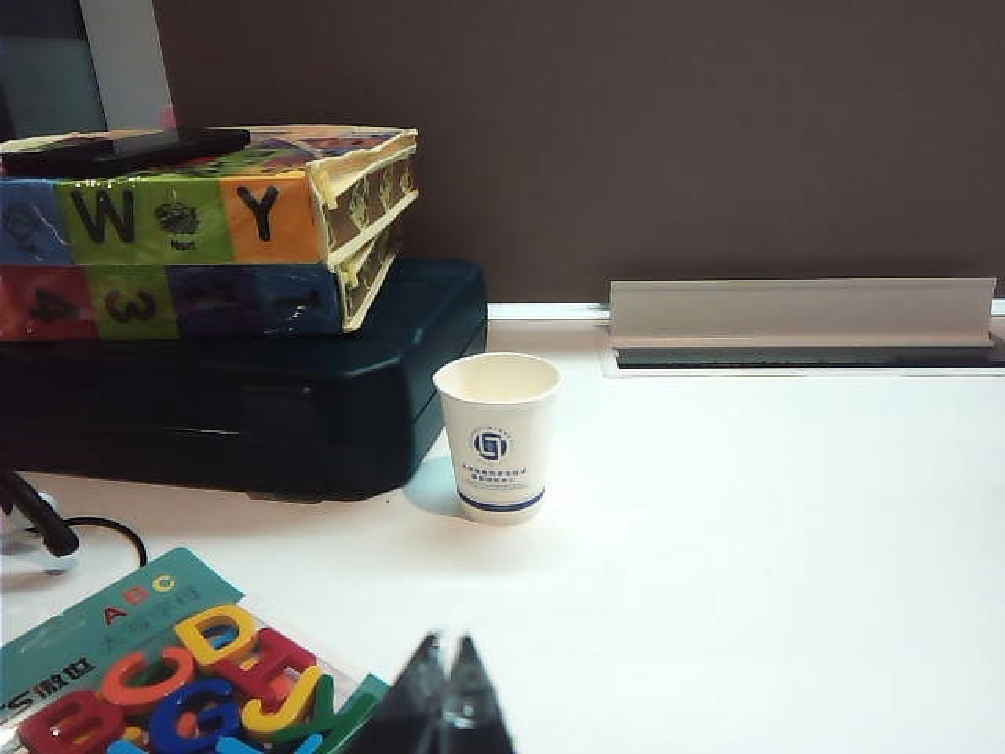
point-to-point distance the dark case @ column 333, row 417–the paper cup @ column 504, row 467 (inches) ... 4
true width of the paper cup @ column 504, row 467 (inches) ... 2
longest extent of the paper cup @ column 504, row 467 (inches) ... 4
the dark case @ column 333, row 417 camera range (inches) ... 17
